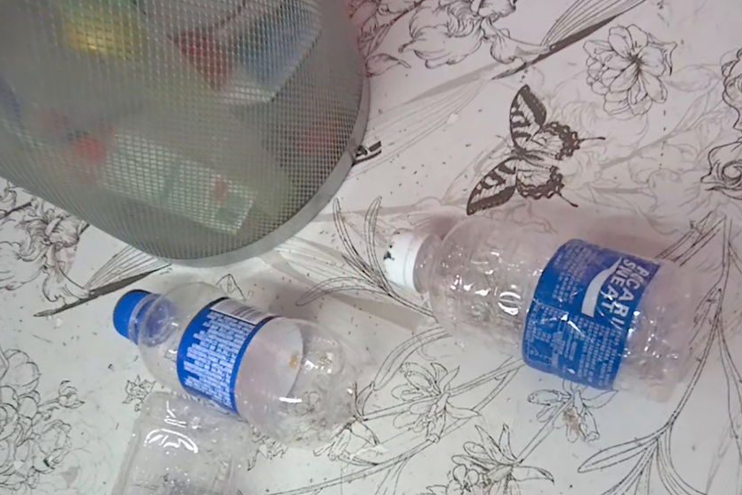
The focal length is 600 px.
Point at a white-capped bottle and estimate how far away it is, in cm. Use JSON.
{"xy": [589, 309], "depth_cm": 27.3}
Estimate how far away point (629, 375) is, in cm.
27.2
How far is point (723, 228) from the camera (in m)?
0.33
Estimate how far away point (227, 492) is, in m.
0.32
